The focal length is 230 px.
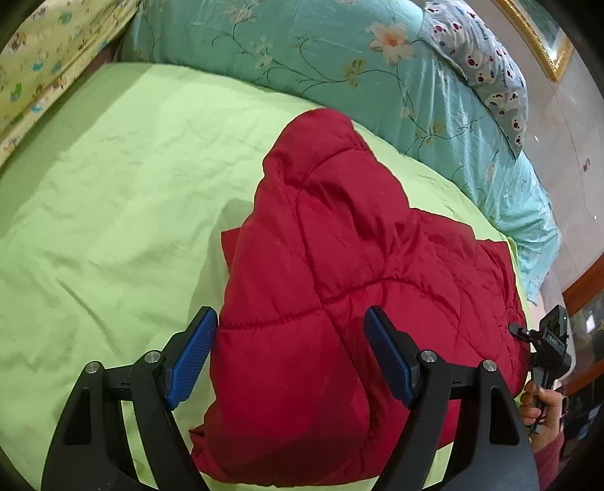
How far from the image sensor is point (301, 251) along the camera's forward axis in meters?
0.128

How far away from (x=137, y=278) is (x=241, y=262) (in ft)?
0.366

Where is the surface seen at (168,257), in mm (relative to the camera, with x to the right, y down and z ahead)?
(-111, 8, 189)

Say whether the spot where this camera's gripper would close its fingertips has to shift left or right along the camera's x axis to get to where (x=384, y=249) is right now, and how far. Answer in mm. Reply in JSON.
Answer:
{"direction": "right", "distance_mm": 62}

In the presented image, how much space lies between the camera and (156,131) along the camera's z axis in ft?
0.885

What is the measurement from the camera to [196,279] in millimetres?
190

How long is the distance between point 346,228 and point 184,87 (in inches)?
16.14

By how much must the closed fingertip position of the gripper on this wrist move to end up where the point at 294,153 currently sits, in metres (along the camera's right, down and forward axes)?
(0.002, -0.100, 0.020)

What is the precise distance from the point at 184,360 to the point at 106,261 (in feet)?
0.498

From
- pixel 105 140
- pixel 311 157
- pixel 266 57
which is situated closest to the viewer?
pixel 311 157

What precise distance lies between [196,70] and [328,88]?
0.280 meters

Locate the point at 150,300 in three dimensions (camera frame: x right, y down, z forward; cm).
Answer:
(-11.5, 4.2, 16.2)

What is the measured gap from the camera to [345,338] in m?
0.118

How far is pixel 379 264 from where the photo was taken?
0.147 m

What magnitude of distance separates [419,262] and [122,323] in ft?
0.788

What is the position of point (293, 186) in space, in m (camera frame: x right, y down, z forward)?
(0.001, -0.040, 0.147)

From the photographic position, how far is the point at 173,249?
0.195 m

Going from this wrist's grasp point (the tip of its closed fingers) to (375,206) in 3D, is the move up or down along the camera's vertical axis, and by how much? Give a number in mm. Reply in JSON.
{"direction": "up", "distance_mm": 63}

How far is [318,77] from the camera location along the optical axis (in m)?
0.372

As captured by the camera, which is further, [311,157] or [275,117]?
[275,117]

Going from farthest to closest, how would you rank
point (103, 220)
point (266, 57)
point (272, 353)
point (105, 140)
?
point (266, 57) → point (105, 140) → point (103, 220) → point (272, 353)

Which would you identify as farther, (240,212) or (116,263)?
(240,212)

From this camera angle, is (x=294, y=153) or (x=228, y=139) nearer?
(x=294, y=153)

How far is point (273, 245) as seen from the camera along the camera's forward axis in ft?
0.414

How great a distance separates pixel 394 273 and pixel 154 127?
360 mm

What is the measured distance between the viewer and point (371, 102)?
1.345 ft

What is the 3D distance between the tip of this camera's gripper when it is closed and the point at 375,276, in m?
0.058
